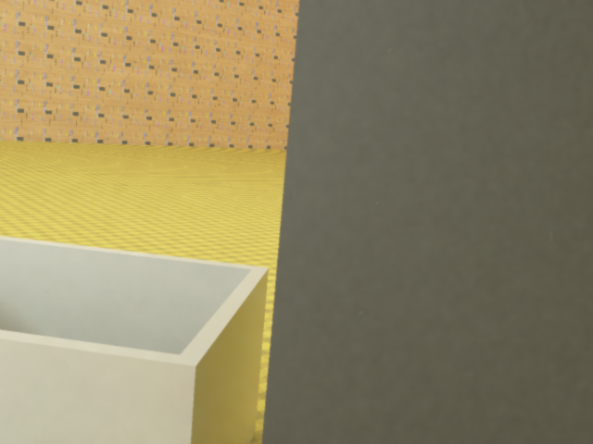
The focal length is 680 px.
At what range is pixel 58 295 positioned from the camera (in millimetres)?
673

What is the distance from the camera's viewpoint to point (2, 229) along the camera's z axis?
1.484 m

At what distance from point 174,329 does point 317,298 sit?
0.381 metres

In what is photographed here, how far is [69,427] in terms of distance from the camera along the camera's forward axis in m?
0.418

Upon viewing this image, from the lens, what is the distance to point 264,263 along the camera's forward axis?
139.5 centimetres

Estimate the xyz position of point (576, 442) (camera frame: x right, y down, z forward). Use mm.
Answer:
(106, 83, 258)

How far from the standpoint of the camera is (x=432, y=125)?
0.901 ft

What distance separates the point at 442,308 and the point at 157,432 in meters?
0.216

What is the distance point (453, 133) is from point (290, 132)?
0.076 m

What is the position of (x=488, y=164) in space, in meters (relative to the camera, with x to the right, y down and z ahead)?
(0.074, -0.022, 0.265)

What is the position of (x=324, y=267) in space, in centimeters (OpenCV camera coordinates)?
(1.3, 2.1, 30.7)

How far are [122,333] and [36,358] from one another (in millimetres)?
259

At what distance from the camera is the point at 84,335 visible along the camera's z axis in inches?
26.62

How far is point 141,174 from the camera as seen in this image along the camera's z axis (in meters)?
2.699

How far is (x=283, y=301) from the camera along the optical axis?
321 mm

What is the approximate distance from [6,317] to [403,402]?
520mm

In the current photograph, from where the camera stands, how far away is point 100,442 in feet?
1.367
